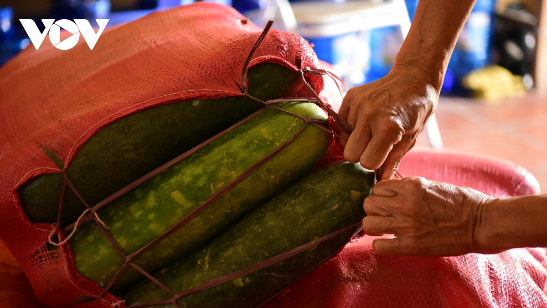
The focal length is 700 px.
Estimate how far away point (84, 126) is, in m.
0.769
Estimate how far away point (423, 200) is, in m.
0.743
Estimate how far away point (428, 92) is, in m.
0.817
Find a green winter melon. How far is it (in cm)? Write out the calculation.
Position in the image: (147, 144)
Endpoints: (23, 207), (294, 71)
Size in the image = √((294 - 23)² + (207 - 71)²) = 303 px
Actual size ≈ 34.0 cm
Distance = focal length · actual size / size in the image = 700 · 34.0 / 303 = 78.5 cm
